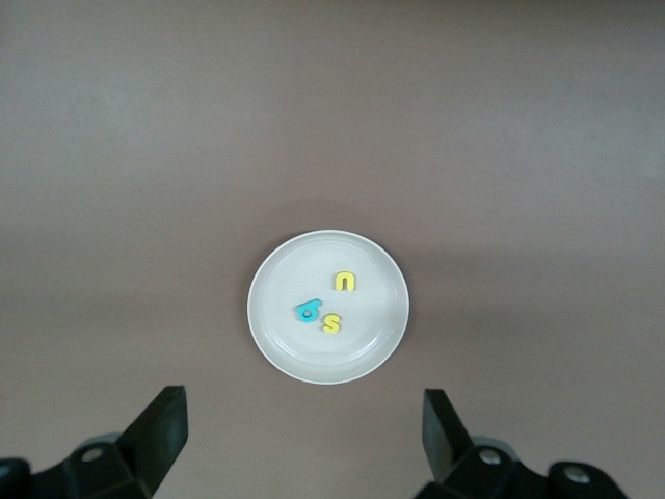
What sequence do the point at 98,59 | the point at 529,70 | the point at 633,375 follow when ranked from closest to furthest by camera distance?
the point at 98,59, the point at 529,70, the point at 633,375

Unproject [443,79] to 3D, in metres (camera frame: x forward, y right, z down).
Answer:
(0.472, 0.127, -0.203)

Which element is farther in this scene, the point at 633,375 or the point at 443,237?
the point at 633,375

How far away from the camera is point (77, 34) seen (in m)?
0.441

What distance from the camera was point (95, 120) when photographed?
45.8 centimetres

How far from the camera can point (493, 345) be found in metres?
0.540

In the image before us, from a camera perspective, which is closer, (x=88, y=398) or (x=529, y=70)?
(x=529, y=70)

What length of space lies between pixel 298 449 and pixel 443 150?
0.441m

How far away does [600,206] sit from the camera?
512mm

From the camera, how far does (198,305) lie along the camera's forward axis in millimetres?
506

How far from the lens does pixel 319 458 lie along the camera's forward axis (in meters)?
0.557

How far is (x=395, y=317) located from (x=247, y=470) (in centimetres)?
29.9

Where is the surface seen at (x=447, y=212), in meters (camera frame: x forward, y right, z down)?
(0.502, 0.140, -0.048)

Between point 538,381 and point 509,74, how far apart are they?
1.330ft

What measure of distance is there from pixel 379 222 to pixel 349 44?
8.28 inches

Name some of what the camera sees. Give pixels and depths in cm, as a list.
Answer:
- beige plate (278, 348): 51.1 cm

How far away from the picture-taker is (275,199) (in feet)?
1.597

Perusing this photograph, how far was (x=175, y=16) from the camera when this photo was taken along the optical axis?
44.3cm
